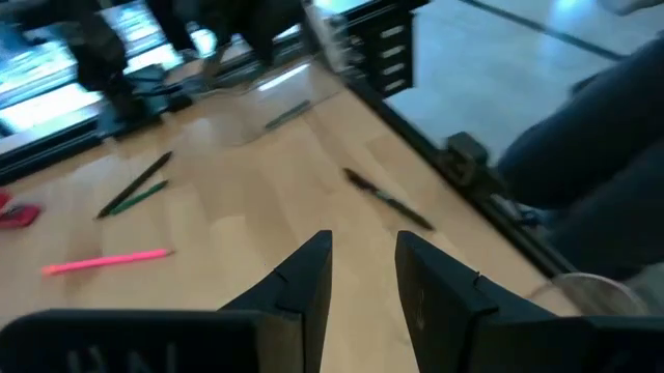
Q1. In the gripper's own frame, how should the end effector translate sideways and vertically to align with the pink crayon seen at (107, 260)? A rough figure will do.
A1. 304 mm left / 177 mm down.

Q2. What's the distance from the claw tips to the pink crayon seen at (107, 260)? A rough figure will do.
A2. Around 445 mm.

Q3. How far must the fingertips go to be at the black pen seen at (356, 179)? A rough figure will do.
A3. Around 329 mm.

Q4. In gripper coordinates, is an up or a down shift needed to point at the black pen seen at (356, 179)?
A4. Down.

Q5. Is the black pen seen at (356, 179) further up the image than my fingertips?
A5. Yes.

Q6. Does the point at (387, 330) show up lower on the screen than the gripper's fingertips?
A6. Yes.

